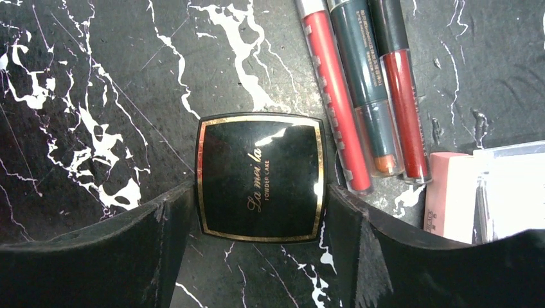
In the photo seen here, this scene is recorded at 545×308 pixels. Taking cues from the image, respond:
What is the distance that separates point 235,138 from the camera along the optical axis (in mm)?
130

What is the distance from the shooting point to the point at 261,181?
0.130 m

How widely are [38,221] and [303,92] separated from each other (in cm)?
18.5

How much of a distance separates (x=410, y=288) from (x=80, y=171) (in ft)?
0.610

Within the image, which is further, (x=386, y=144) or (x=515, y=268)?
(x=386, y=144)

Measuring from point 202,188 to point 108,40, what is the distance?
0.105 meters

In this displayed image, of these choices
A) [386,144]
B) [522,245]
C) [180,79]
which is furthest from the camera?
[180,79]

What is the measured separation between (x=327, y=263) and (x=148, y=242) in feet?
0.334

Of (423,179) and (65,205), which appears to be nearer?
(423,179)

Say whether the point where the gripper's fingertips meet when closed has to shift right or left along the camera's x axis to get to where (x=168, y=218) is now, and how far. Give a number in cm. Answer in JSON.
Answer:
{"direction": "left", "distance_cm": 3.5}

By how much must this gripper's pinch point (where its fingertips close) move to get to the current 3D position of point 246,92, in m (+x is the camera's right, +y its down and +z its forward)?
(-0.007, -0.053, 0.004)

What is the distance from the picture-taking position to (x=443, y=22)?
13.8 centimetres

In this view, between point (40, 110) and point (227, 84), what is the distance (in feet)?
0.390

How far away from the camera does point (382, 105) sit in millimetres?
134

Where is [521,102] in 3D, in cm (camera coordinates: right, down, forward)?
(12.4, -2.7, 13.8)

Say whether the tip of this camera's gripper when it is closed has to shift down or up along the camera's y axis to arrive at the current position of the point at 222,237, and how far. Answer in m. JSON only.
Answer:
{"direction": "down", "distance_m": 0.023}

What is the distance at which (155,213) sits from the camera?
0.102 m

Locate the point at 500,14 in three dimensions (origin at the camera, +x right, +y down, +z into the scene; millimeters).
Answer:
(111, -70, 135)

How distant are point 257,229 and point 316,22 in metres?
0.105

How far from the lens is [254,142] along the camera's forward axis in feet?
0.421

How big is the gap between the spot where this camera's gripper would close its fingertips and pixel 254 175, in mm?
21

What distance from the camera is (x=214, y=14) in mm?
151

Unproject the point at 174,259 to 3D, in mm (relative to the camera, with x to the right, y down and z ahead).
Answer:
(-43, 45, 121)

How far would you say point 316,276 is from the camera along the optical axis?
15.9cm

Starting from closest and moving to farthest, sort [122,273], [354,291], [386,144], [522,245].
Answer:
[522,245] → [122,273] → [354,291] → [386,144]

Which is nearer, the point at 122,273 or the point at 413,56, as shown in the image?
the point at 122,273

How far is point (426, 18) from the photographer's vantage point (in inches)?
5.46
